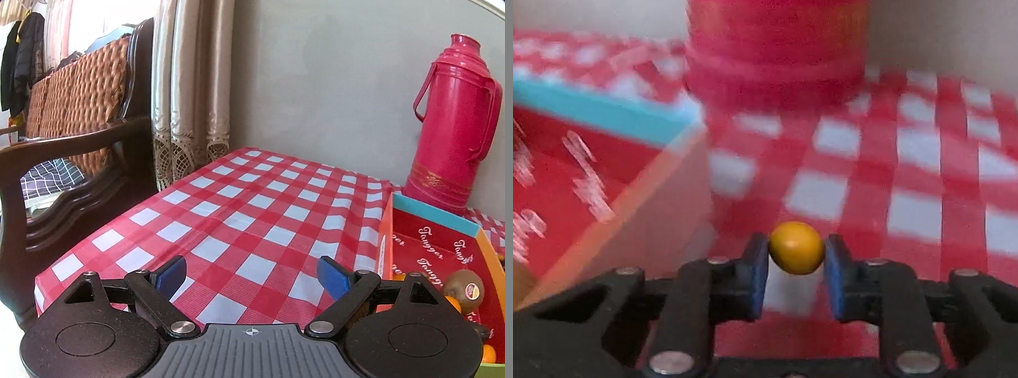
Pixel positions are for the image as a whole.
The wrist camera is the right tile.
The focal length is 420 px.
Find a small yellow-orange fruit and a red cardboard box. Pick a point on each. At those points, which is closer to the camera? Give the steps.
Small yellow-orange fruit: pixel (797, 247), depth ≈ 12.5 cm
Red cardboard box: pixel (600, 113), depth ≈ 20.5 cm
Depths: 12.5 < 20.5
Answer: small yellow-orange fruit
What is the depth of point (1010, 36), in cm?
36.3
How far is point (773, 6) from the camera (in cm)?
26.3
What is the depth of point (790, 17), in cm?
26.7
